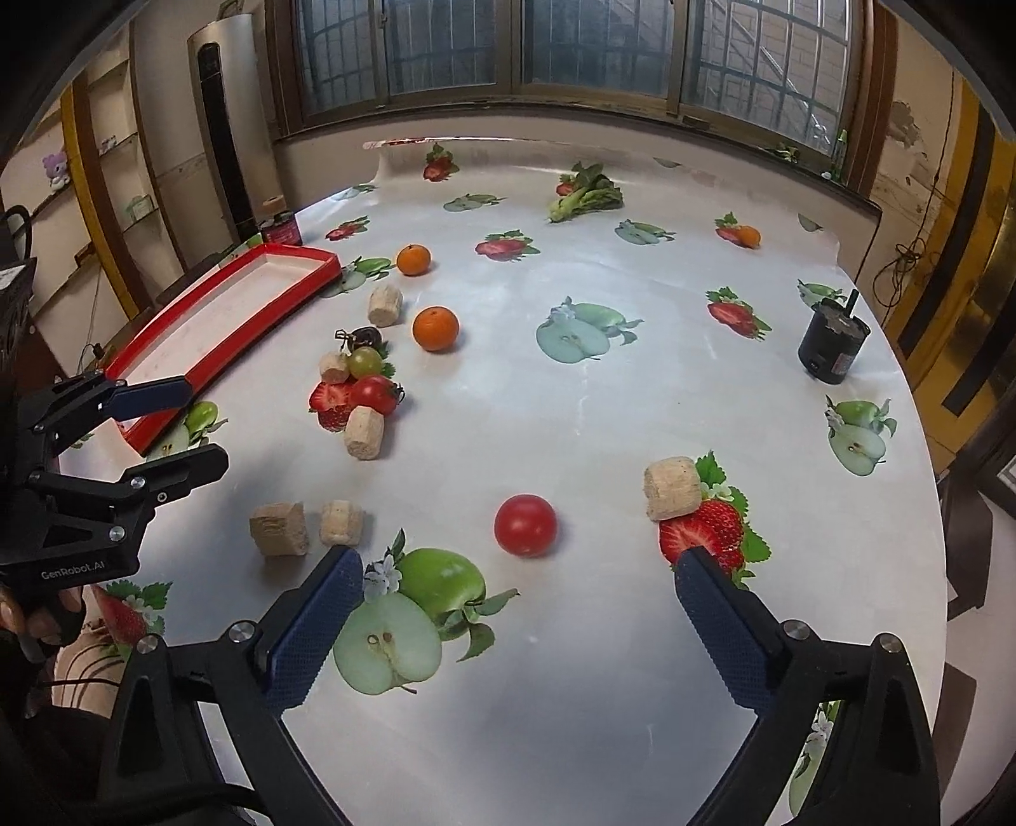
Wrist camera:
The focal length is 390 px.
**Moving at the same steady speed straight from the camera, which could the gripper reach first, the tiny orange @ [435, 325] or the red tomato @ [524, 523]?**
the red tomato

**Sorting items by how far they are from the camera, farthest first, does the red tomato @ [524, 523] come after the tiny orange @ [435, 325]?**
yes

